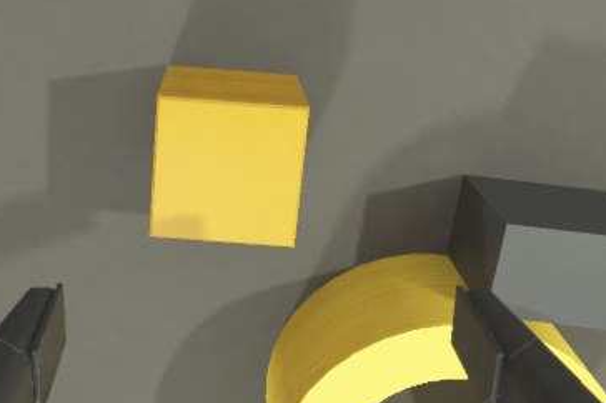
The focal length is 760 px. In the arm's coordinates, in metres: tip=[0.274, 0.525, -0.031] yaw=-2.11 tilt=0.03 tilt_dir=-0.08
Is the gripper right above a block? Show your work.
Block: at (228, 155)
Spot straight below the gripper: (249, 198)
Offset right in the picture ≈ -0.007 m
Offset up in the picture ≈ 0.013 m
Picture right, in the arm's axes = (cos(yaw), sin(yaw)) = (cos(-2.11), sin(-2.11)) = (-0.513, -0.858)
Picture up, in the arm's axes = (-sin(yaw), cos(yaw)) = (0.858, -0.513)
Move = offset right × picture right + offset up × picture up = -0.007 × (-0.513, -0.858) + 0.013 × (0.858, -0.513) = (0.015, -0.001) m
Goal = tip + move = (0.274, 0.525) + (0.015, -0.001) = (0.289, 0.524) m
Length of the move = √(0.015² + (-0.001)²) = 0.015 m
Lined up (within 0.02 m)? 0.015 < 0.02, so yes
